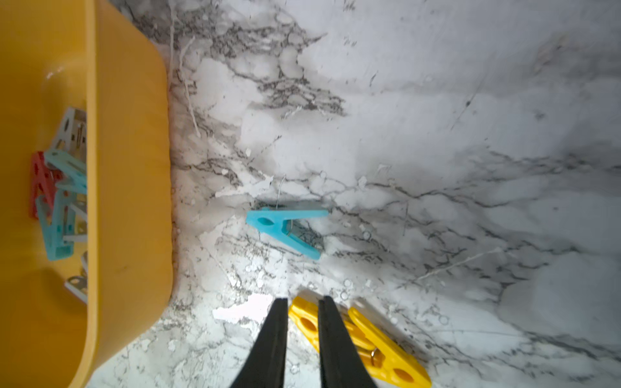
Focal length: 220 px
What's the distance from my viewpoint to the spot at (166, 360)?
[A] 1 inch [B] 3 inches [C] 7 inches [D] 14 inches
[C]
farther from camera: the spot at (82, 325) or the spot at (135, 129)?
[A] the spot at (82, 325) [B] the spot at (135, 129)
[A]
From where this photo was taken, how far away is the spot at (455, 132)?
[A] 5 inches [B] 8 inches
[A]
Between the spot at (455, 132) and the spot at (135, 129), what's the distance?
[A] 1 inch [B] 2 inches [C] 8 inches [D] 4 inches
[C]
What's the camera depth reading for the spot at (255, 188)?
[A] 6 inches [B] 4 inches [C] 10 inches [D] 3 inches
[A]
